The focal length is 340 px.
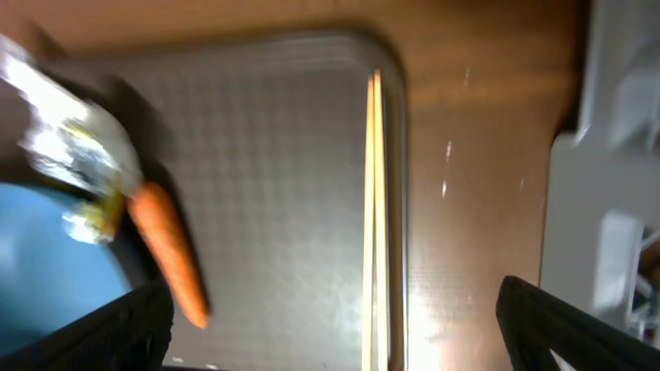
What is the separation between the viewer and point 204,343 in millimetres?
313

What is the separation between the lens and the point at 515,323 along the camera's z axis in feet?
0.29

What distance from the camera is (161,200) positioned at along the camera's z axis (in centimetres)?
26.7

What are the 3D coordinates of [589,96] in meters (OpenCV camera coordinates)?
(0.157, -0.053, 0.199)

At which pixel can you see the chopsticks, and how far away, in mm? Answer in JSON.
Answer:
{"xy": [376, 206], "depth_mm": 255}

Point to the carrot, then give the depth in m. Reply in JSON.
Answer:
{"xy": [169, 253], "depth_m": 0.269}

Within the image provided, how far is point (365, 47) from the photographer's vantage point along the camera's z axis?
23.2 cm

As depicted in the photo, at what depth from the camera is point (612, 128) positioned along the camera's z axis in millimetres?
209

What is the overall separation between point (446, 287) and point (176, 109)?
256mm

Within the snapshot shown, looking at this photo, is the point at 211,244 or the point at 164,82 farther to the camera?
the point at 211,244

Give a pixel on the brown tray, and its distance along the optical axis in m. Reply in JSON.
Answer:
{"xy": [278, 155], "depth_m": 0.261}

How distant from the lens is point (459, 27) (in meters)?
0.22

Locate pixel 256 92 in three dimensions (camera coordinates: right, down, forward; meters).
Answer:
(-0.054, -0.070, 0.254)

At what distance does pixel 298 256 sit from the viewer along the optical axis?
0.908ft

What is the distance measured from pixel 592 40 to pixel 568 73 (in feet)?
0.08

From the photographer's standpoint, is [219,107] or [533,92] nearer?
[533,92]

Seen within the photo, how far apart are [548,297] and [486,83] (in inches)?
7.29

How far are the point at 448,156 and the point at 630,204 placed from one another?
0.393 ft

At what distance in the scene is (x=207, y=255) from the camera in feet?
0.95
